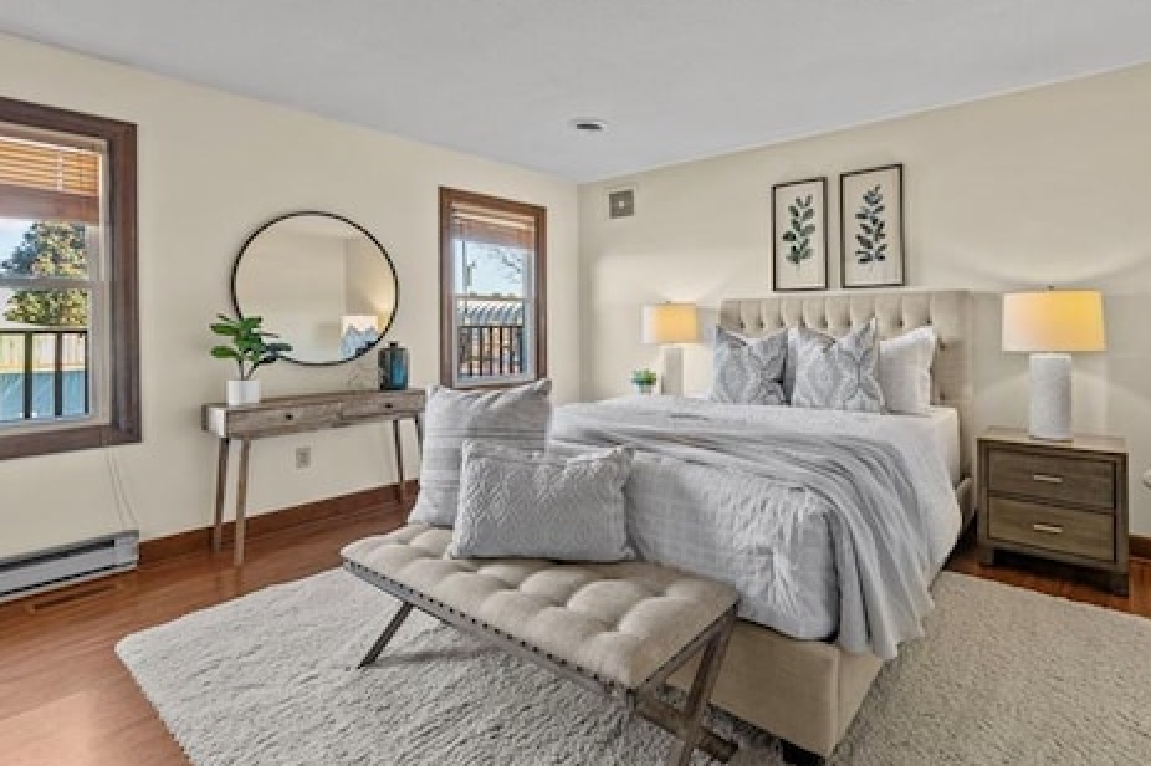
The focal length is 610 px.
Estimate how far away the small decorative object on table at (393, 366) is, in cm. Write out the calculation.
Endpoints: (393, 341), (393, 391)
Physical span ≈ 32.7 cm
Apparent span = 391 − 341 = 50 px
Distance = focal length × physical span ÷ apparent span = 610 × 32.7 ÷ 50 = 398.9 cm
